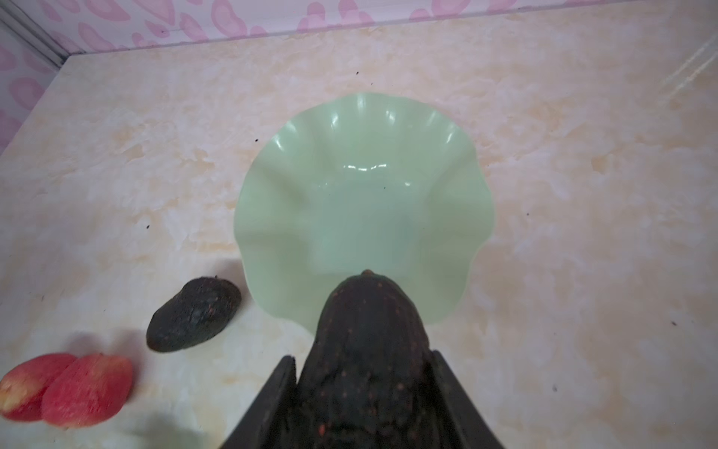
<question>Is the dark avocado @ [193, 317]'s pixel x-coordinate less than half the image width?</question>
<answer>yes</answer>
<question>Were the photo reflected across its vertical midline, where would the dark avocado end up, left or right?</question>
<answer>right</answer>
